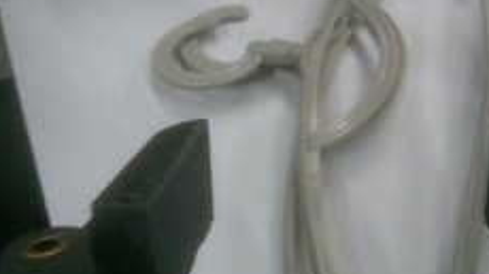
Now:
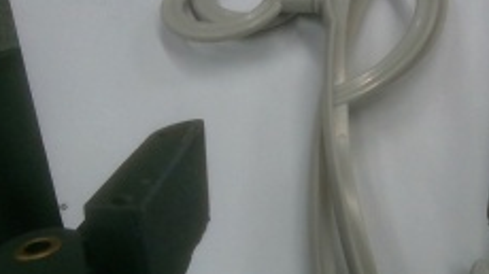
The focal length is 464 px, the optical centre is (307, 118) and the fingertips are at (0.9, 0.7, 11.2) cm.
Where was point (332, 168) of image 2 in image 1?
[305, 204]
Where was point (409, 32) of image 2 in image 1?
[374, 84]
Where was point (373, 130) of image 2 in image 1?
[341, 172]
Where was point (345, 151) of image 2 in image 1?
[316, 191]
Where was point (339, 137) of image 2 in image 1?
[311, 179]
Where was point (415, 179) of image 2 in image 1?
[377, 216]
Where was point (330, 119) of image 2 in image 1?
[304, 162]
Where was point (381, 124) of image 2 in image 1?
[349, 166]
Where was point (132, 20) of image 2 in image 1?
[124, 66]
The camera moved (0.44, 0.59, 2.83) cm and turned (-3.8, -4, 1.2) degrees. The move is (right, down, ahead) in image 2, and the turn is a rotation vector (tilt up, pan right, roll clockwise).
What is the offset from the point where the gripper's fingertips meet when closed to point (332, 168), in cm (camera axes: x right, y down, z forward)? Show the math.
Match in image 1: (305, 204)
Lens distortion: small
Corrected for the turn = (305, 204) rotated by (3.8, 4, -1.2) degrees = (339, 172)
Disparity in x = 339 - 332 = 7 px, too small to triangulate
Depth by eye ~ 19.0 cm
Right of the camera = (x - centre x) * depth / focal length = (332 - 307) * 19.0 / 464 = 1.0 cm
Down from the camera = (y - centre y) * depth / focal length = (168 - 118) * 19.0 / 464 = 2.0 cm
From the fingertips = (right, down, depth) - fingertips = (1.0, 2.0, 19.0) - (0.9, 0.7, 11.2) = (0.1, 1.3, 7.8) cm
Is that point where the fingertips would close? no
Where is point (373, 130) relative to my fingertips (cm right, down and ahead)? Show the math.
Match in image 1: (341, 172)
Lens distortion: small
Corrected for the turn = (341, 172) rotated by (3.8, 4, -1.2) degrees = (374, 140)
Disparity in y = 140 - 130 = 10 px
Pixels from centre = 140 - 118 = 22 px
Depth = (focal length * move down - pixels from centre * move ahead) / disparity = (464 * 0.59 - 22 * 2.83) / 10 = (273.76 - 62.26) / 10 = 211.5 / 10 = 21.1 cm
Right of the camera = (x - centre x) * depth / focal length = (373 - 307) * 21.1 / 464 = 3.0 cm
Down from the camera = (y - centre y) * depth / focal length = (130 - 118) * 21.1 / 464 = 0.5 cm
From the fingertips = (right, down, depth) - fingertips = (3.0, 0.5, 21.1) - (0.9, 0.7, 11.2) = (2.1, -0.2, 9.9) cm
Is that point where the fingertips would close? no
